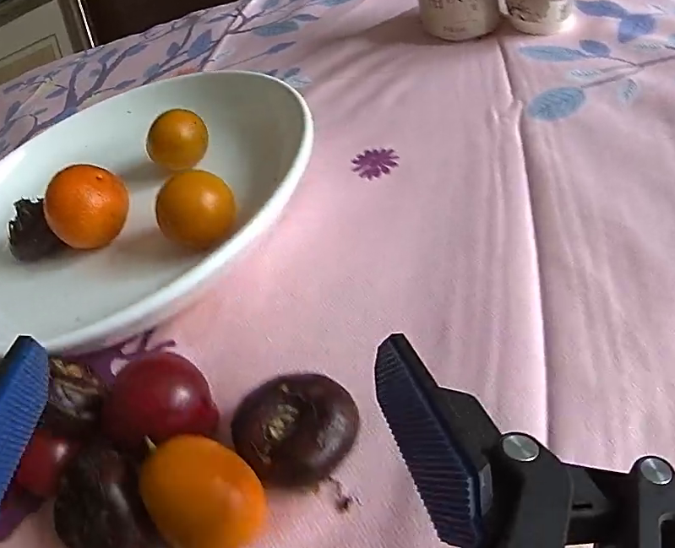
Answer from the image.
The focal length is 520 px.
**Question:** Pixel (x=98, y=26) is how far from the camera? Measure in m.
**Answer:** 1.059 meters, roughly.

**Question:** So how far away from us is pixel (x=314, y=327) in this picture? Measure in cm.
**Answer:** Roughly 21.0 centimeters.

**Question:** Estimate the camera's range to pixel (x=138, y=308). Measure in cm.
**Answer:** Pixel (x=138, y=308) sits about 17.8 centimeters away.

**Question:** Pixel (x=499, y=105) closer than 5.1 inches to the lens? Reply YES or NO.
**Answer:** NO

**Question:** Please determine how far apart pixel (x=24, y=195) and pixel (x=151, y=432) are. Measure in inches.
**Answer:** It's about 10.1 inches.

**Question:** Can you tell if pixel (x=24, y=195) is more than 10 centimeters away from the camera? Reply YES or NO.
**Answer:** YES

